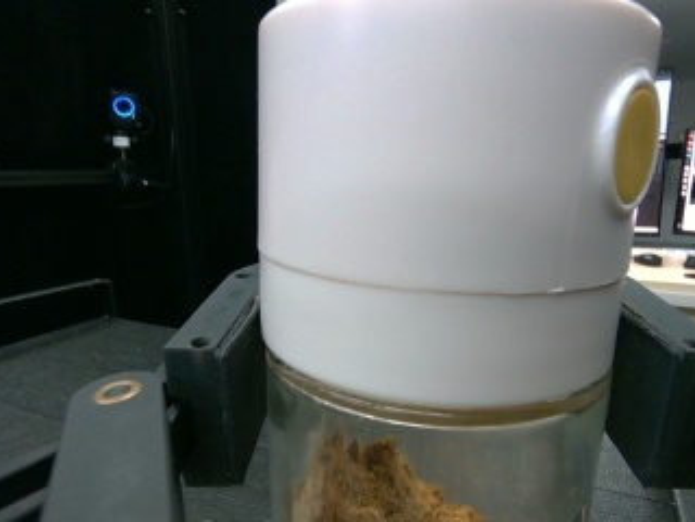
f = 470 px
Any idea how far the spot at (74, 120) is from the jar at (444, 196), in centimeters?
143.0 cm.
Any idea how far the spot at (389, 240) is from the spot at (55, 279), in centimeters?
136.4 cm.
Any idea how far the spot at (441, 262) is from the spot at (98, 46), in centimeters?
146.7 cm.
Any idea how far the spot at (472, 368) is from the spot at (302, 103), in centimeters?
3.9 cm.
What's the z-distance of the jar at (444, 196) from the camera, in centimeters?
5.3 cm.
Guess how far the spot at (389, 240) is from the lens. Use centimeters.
5.6 cm.
